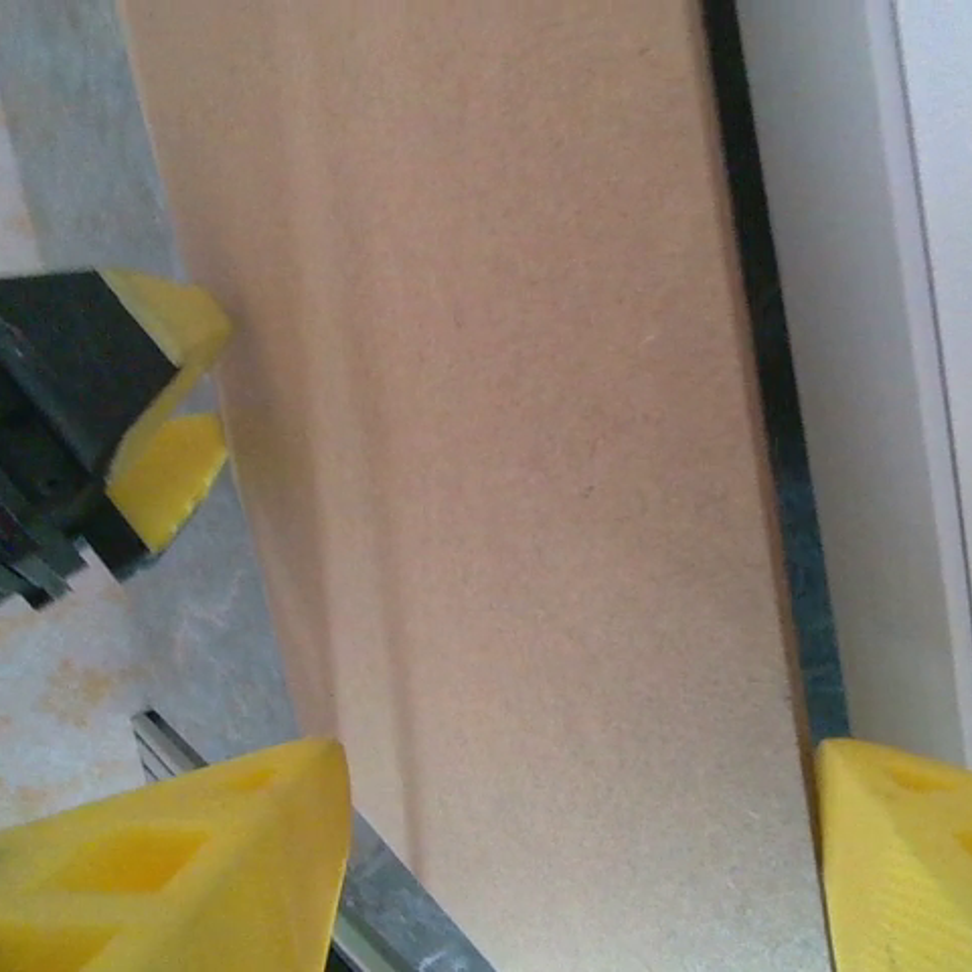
Prompt: Vertically, in the gripper's view, how far is the brown backing board near <450, 211> from the jaws' center line, in inches? Answer in a sentence.
Response: In the wrist camera image, the vertical offset of the brown backing board near <450, 211> from the gripper's pointing line is 2.1 inches up.

Prompt: Right or left: which way to slide the gripper toward the brown backing board near <450, 211>? Answer in a sentence.
Response: In the photo, the brown backing board near <450, 211> is found to the left of the gripper.

Prompt: Along the gripper's pointing direction, would the brown backing board near <450, 211> lie beyond a 2 inches advance?
Response: yes

